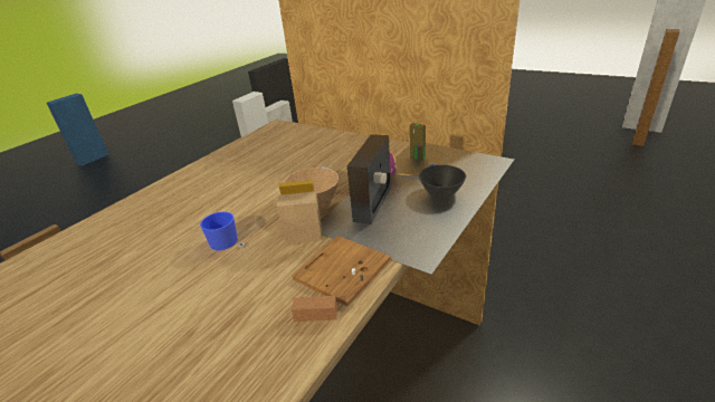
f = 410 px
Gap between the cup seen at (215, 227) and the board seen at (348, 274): 20cm
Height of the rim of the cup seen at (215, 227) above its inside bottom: 6cm
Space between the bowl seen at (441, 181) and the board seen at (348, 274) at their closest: 24cm
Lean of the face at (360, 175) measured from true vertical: 0 degrees
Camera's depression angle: 32 degrees
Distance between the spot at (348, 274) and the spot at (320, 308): 11cm
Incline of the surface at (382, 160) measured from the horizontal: 90 degrees
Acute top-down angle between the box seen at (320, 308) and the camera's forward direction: 87 degrees
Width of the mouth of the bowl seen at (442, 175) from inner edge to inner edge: 11cm
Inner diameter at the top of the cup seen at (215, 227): 7cm
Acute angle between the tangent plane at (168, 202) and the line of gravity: 90 degrees
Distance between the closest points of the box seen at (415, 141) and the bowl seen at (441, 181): 13cm
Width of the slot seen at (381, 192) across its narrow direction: 4cm
